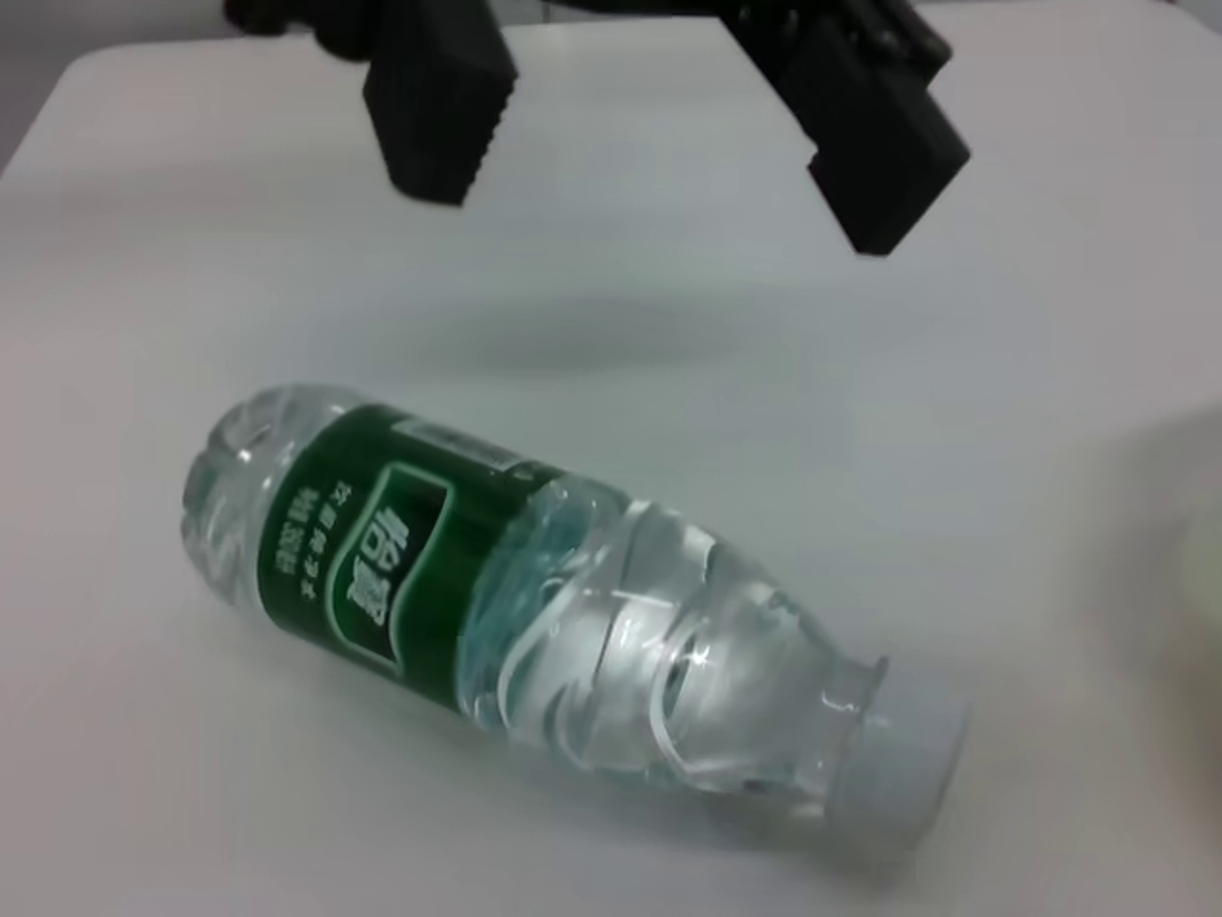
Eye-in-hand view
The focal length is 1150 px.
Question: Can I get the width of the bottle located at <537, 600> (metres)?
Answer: 0.056

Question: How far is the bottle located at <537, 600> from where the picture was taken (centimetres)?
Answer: 23.4

